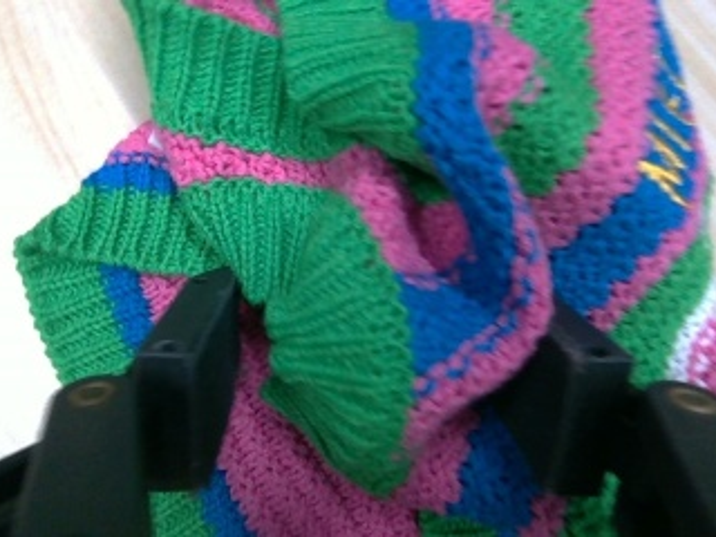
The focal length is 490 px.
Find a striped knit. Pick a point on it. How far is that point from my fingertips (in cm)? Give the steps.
Where the fingertips would meet: pixel (348, 296), depth ≈ 11.2 cm
Striped knit: pixel (424, 157), depth ≈ 7.4 cm
Forward = object depth - fingertip depth = 7.4 - 11.2 = -3.8 cm
Right of the fingertips ≈ 0.8 cm
Down from the fingertips ≈ -2.3 cm
Total distance = √(forward² + right² + down²) = √((-3.8)² + 0.8² + (-2.3)²) = 4.5 cm
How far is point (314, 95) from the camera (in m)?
0.080
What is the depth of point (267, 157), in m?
0.089
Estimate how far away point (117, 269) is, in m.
0.092
